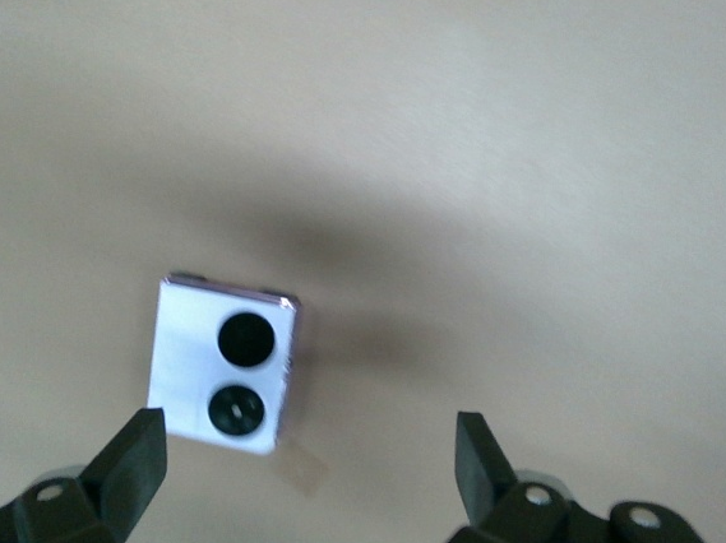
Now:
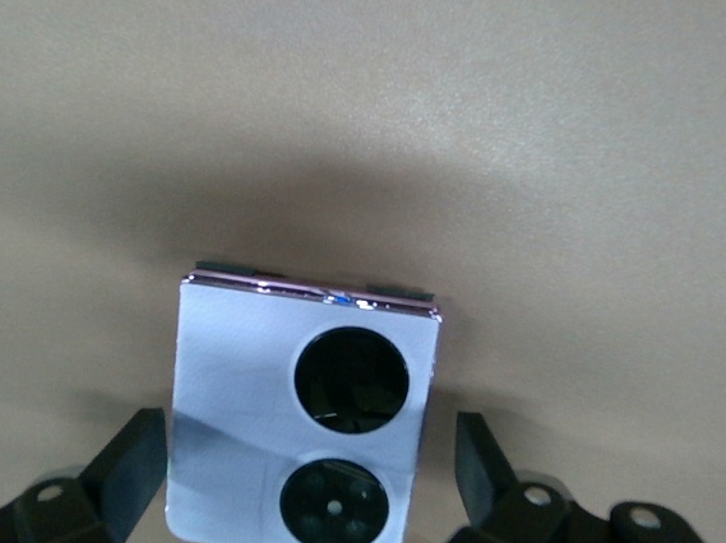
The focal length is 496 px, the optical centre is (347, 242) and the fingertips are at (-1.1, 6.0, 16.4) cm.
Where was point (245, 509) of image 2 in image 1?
[189, 412]
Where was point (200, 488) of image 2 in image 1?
[165, 400]
